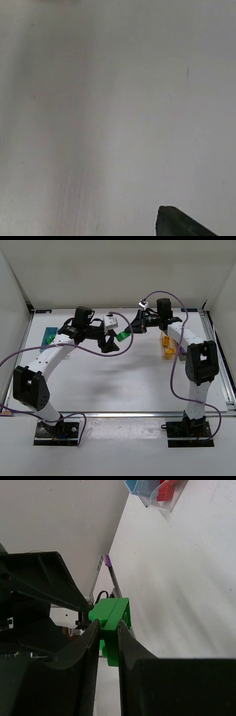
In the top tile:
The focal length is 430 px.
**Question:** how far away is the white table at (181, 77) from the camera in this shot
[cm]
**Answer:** Around 42.9cm.

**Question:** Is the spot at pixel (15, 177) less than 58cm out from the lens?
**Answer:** Yes.

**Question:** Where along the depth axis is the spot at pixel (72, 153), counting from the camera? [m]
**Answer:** Around 0.387m.

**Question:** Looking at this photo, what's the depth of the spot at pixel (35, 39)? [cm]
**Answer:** Around 42.7cm.

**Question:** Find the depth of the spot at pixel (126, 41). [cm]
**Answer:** Around 43.7cm.

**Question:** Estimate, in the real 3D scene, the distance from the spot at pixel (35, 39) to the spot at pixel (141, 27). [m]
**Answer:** Around 0.107m.

